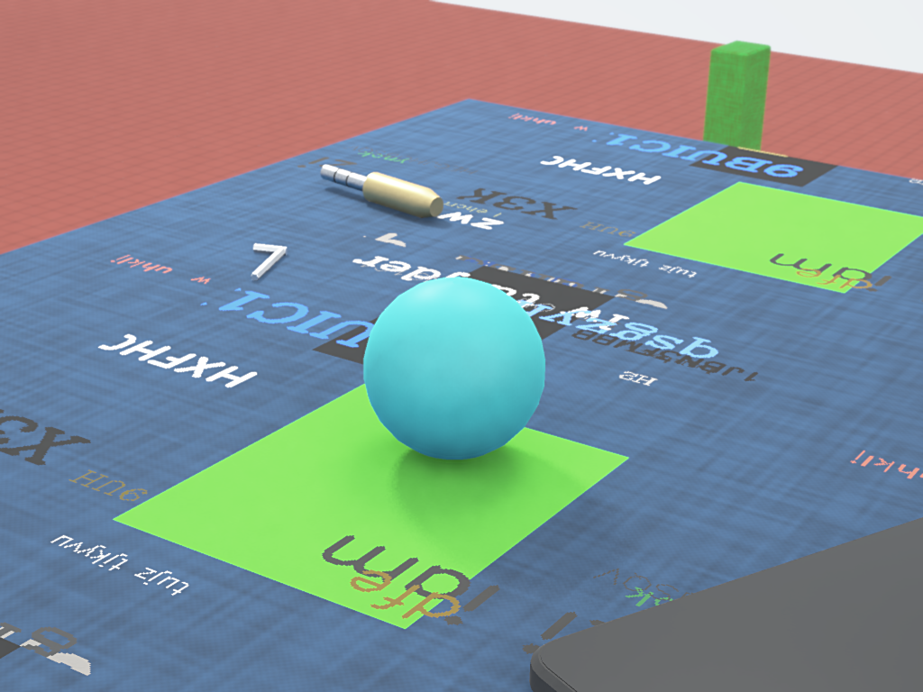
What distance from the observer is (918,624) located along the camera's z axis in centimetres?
36.6

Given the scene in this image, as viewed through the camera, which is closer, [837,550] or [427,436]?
[837,550]

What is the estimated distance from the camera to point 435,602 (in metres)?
0.384

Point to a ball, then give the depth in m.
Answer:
(454, 368), 0.427 m

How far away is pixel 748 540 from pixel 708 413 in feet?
0.259

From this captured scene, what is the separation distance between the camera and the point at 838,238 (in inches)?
25.82

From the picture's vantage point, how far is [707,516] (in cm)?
42.9

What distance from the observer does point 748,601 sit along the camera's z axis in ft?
1.225

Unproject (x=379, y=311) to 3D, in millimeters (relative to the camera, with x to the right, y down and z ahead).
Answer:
(-28, -12, 562)

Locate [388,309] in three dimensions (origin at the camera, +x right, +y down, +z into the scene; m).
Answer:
(-0.020, -0.010, 0.446)

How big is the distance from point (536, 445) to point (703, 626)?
0.113 m

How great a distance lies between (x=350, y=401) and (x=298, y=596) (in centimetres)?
11.4

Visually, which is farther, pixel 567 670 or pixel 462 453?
pixel 462 453

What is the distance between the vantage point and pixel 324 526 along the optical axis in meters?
0.417

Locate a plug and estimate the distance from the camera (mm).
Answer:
[388,191], 665 mm

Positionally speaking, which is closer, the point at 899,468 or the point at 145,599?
the point at 145,599

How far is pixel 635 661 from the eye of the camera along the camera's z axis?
349mm

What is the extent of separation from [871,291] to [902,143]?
3739 millimetres

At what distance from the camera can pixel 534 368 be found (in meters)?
0.439
